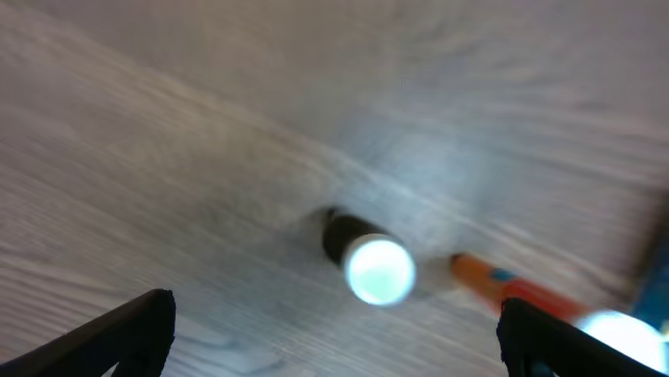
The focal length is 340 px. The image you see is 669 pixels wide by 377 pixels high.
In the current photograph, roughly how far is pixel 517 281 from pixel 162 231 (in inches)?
9.49

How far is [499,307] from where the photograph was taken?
18.9cm

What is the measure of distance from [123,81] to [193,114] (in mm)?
57

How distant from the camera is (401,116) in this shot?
0.26 metres

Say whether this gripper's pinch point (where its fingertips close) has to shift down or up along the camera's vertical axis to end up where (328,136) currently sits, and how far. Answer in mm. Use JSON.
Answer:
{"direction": "up", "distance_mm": 74}

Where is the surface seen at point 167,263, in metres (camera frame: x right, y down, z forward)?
(-0.126, 0.055, 0.253)

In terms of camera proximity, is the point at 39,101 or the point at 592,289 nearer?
the point at 39,101

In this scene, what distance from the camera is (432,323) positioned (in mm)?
262

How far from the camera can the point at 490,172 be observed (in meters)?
0.26

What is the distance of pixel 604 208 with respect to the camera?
26.7 cm

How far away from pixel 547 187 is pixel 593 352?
235mm

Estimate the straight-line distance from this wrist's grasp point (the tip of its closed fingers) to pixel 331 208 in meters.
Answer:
0.16

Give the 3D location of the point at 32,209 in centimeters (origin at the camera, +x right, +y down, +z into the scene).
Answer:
(-22.3, 1.5, 24.7)

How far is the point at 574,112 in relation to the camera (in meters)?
0.27

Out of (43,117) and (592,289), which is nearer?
(43,117)

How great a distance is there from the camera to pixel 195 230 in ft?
0.83

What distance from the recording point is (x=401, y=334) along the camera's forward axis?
0.857ft

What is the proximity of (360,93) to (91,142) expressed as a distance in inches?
7.99

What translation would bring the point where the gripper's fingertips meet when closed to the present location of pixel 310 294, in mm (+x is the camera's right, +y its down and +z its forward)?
(-18, 46, 163)

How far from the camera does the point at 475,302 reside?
0.865 feet

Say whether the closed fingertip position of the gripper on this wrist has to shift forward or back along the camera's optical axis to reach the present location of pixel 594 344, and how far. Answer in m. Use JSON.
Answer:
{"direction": "back", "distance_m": 0.029}

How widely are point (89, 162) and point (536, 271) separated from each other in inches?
13.83

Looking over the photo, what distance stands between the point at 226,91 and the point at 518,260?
0.26 metres

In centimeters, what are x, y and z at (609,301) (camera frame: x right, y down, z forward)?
(21.9, 8.9, 26.8)
